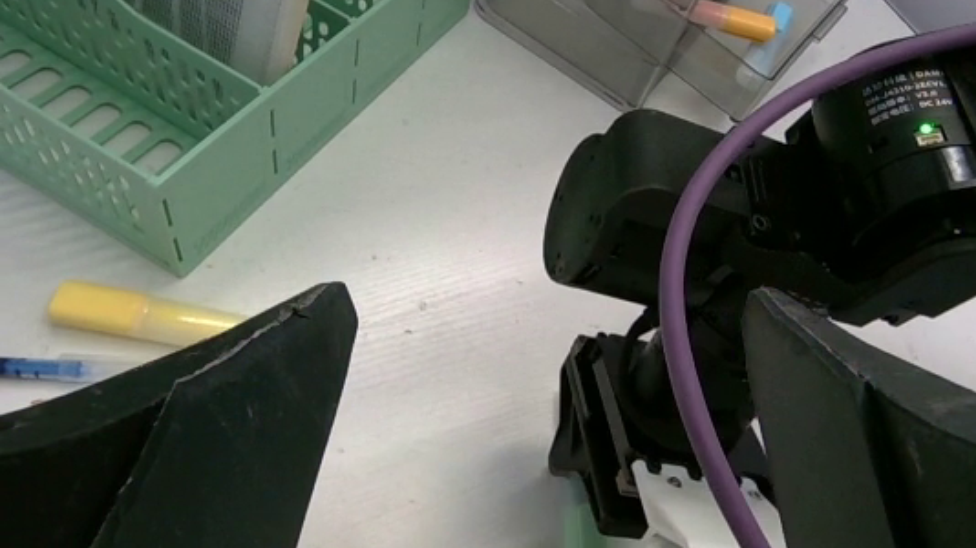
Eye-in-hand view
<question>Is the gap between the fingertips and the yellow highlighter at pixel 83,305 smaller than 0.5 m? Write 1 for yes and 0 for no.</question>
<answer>1</answer>
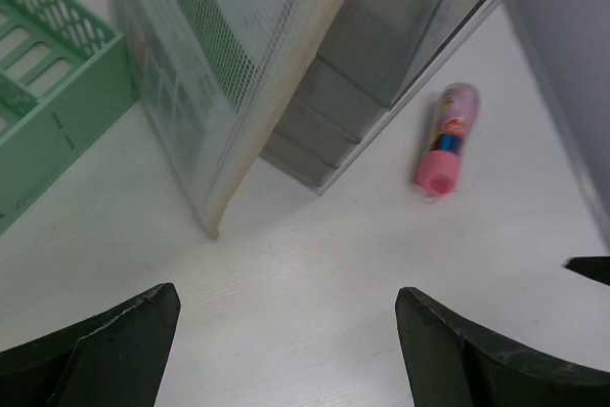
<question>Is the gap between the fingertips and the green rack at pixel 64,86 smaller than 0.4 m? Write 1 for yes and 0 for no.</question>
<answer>1</answer>
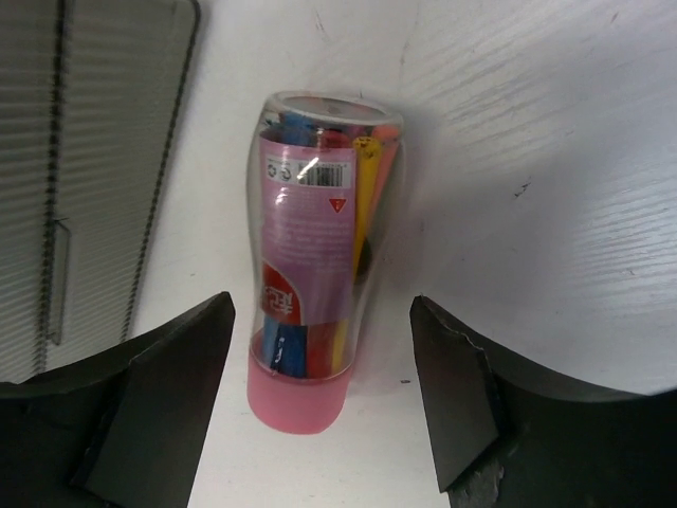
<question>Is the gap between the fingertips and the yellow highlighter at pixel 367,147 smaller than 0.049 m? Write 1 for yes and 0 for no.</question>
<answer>0</answer>
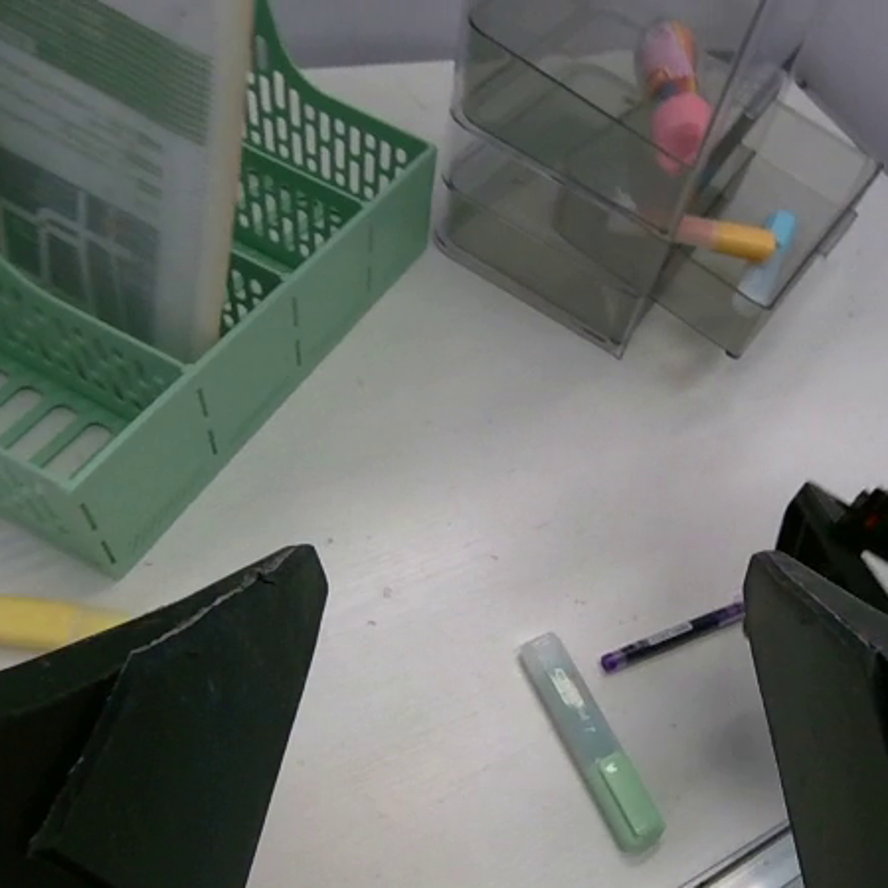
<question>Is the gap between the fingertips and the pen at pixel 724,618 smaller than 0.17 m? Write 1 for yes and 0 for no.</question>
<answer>0</answer>
